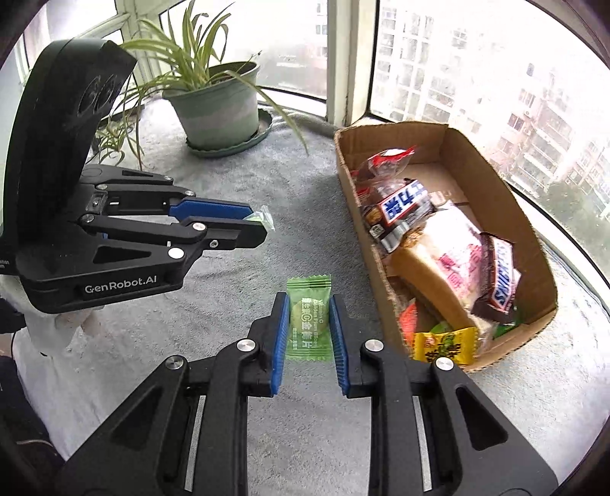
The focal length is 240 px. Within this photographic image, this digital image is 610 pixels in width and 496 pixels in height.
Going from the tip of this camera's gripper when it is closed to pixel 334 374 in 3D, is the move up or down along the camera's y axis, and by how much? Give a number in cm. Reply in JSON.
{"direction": "down", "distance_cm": 6.6}

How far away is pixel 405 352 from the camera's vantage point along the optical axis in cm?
12.1

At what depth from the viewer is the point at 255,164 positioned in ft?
1.007

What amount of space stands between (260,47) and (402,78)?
0.947ft

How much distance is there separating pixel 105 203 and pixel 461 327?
0.849 ft

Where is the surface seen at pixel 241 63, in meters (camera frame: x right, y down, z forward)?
(-0.108, -0.298, 0.301)

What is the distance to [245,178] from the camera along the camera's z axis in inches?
11.47

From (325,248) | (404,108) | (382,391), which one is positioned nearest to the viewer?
(382,391)

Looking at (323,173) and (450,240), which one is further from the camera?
(323,173)

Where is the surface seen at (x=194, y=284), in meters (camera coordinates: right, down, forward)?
(-0.108, 0.040, 0.210)

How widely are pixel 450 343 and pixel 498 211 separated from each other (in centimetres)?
16.5

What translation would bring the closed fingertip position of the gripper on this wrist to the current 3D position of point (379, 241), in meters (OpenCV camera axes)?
(0.052, -0.037, 0.036)

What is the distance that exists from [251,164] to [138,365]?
0.283 m

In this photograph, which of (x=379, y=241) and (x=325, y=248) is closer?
(x=379, y=241)

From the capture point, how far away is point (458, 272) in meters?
0.151

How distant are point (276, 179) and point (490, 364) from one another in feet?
0.946

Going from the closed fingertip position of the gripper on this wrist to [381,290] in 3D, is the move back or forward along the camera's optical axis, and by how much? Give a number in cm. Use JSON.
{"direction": "forward", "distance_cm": 2.8}

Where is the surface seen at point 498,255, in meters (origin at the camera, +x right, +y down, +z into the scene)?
(0.149, 0.009, 0.138)

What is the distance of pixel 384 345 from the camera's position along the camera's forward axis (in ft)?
0.254

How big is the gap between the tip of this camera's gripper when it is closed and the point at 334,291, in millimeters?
79

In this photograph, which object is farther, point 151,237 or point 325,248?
point 325,248

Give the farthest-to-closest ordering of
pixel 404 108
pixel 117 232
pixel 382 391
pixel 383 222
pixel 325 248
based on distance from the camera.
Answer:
1. pixel 404 108
2. pixel 325 248
3. pixel 383 222
4. pixel 117 232
5. pixel 382 391

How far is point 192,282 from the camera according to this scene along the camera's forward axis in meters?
0.212

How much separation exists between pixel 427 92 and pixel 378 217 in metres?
0.248

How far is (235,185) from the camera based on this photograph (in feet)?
0.935

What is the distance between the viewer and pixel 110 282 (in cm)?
6.9

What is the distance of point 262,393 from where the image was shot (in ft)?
0.220
